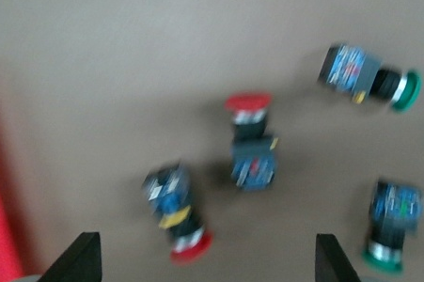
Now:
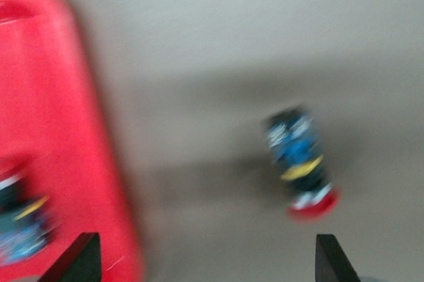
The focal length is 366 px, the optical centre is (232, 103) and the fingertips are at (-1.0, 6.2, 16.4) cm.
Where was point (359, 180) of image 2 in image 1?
[231, 224]
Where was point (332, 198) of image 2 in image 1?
[205, 242]
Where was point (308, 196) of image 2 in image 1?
[183, 241]
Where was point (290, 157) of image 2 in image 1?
[166, 208]
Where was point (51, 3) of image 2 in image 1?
out of view
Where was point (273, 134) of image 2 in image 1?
[151, 189]
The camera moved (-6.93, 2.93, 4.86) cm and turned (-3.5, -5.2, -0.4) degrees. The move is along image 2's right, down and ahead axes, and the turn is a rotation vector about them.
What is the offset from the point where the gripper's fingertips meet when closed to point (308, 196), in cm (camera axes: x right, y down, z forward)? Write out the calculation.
In image 1: (183, 241)
Lens distortion: small
Without the rotation = (183, 241) rotated by (3.5, 5.2, 0.4) degrees = (216, 215)
Shift in x = 216 - 308 = -92 px
Pixels from centre = 216 - 232 = -16 px
Depth = (focal length · move right - pixels from centre · move ahead) / shift = (366 · (-6.93) - (-16) · 4.86) / (-92) = (-2536.38 - (-77.76)) / (-92) = -2458.62 / (-92) = 26.7 cm
Right of the camera = (x - centre x) · depth / focal length = (308 - 232) · 26.7 / 366 = 5.5 cm
Down from the camera = (y - centre y) · depth / focal length = (196 - 103) · 26.7 / 366 = 6.8 cm
From the fingertips = (right, down, depth) - fingertips = (5.5, 6.8, 26.7) - (-1.0, 6.2, 16.4) = (6.5, 0.6, 10.3) cm
Between the fingers? no
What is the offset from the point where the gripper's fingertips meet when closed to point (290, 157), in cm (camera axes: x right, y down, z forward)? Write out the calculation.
In image 1: (166, 208)
Lens distortion: small
Without the rotation = (166, 208) rotated by (3.5, 5.2, 0.4) degrees = (200, 183)
Shift in x = 200 - 290 = -90 px
Pixels from centre = 200 - 232 = -32 px
Depth = (focal length · move right - pixels from centre · move ahead) / shift = (366 · (-6.93) - (-32) · 4.86) / (-90) = (-2536.38 - (-155.52)) / (-90) = -2380.86 / (-90) = 26.5 cm
Right of the camera = (x - centre x) · depth / focal length = (290 - 232) · 26.5 / 366 = 4.2 cm
Down from the camera = (y - centre y) · depth / focal length = (157 - 103) · 26.5 / 366 = 3.9 cm
From the fingertips = (right, down, depth) - fingertips = (4.2, 3.9, 26.5) - (-1.0, 6.2, 16.4) = (5.2, -2.3, 10.1) cm
Between the fingers? no
